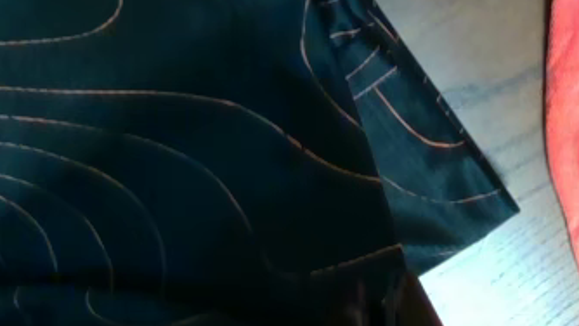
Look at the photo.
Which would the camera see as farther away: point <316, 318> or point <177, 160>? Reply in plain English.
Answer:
Point <316, 318>, I'd say.
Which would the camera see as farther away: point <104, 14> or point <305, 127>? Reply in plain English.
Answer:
Point <305, 127>, I'd say.
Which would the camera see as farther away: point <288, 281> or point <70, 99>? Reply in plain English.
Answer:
Point <288, 281>, I'd say.
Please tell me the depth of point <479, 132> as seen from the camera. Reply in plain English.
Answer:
Depth: 7 in.
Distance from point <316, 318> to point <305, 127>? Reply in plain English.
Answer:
Estimated: 3 in.
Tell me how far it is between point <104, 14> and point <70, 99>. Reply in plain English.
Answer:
approx 1 in
